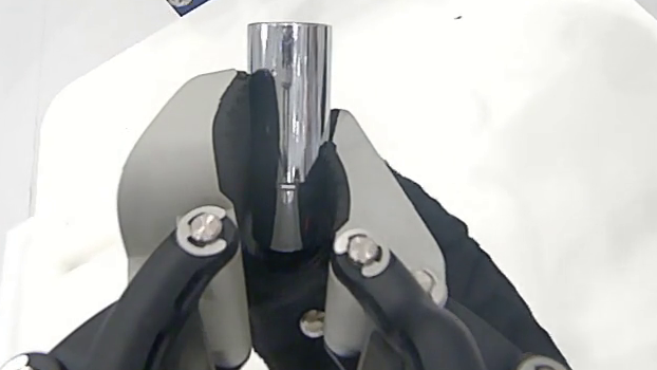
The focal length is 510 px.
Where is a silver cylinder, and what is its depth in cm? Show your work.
Pixel: (289, 51)
Edges: (288, 22), (288, 251)
Span in the image = 251 − 22 = 229 px
Physical span ≈ 5.0 cm
Depth = focal length × physical span / span in the image = 510 × 5.0 / 229 = 11.1 cm
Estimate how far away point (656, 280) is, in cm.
28.5
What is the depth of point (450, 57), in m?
0.429
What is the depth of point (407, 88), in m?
0.431
